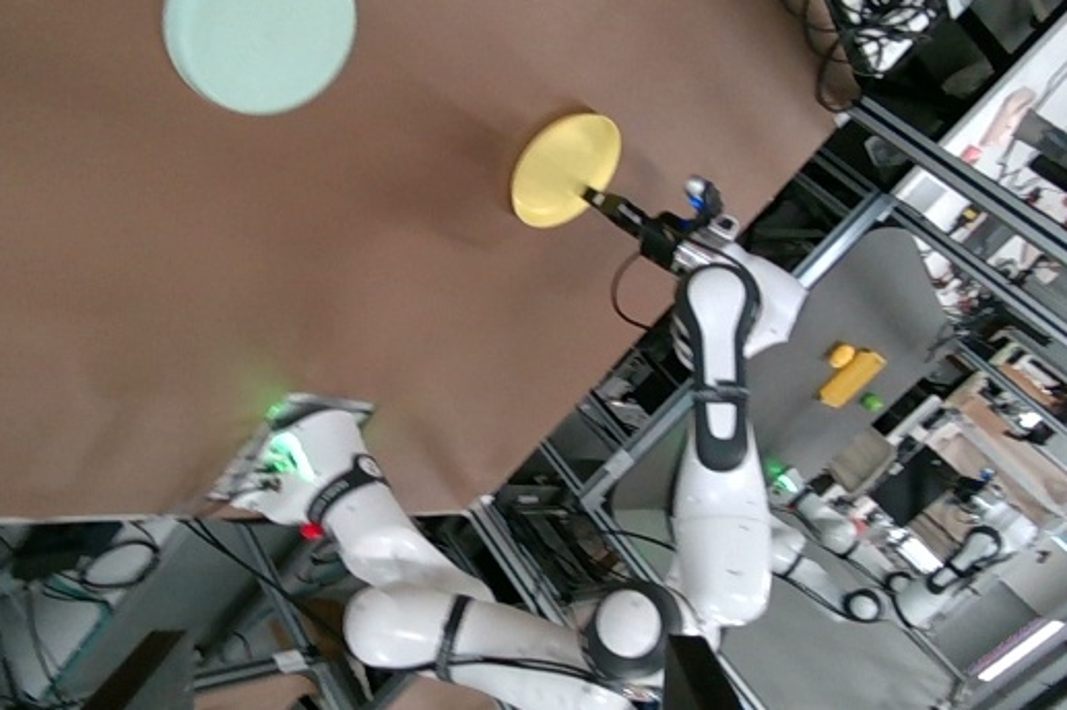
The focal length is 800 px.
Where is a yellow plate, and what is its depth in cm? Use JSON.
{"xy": [572, 153], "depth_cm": 112.0}
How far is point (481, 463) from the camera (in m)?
1.680
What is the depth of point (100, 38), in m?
0.665
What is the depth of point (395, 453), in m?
1.437
